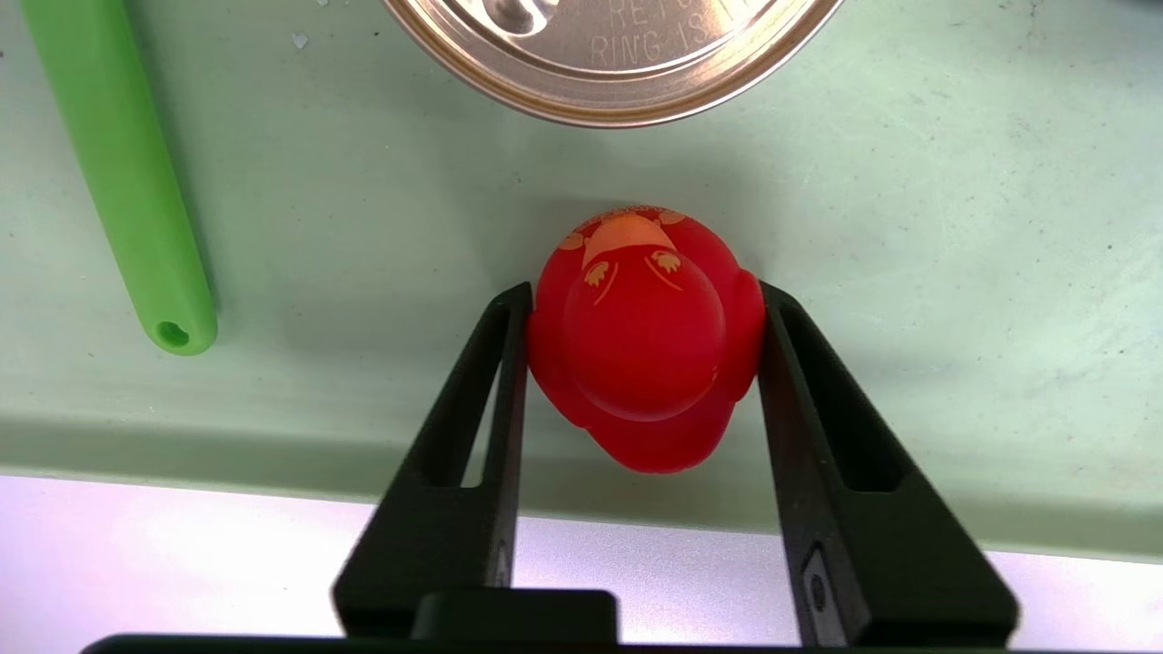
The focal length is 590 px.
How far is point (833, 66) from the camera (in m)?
0.103
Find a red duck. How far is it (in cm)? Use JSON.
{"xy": [643, 349], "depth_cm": 9.5}
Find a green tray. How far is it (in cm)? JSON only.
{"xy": [909, 273], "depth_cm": 12.0}
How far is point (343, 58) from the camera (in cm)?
10.3
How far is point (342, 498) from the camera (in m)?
0.134
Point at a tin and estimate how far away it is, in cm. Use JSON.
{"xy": [609, 55], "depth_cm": 7.1}
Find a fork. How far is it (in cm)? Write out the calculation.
Location: (127, 192)
Edge pixels: (87, 185), (171, 155)
Apparent span = √((171 - 87)² + (185 - 155)²) = 89 px
Real span ≈ 1.5 cm
Distance = focal length × real span / apparent span = 590 × 1.5 / 89 = 9.9 cm
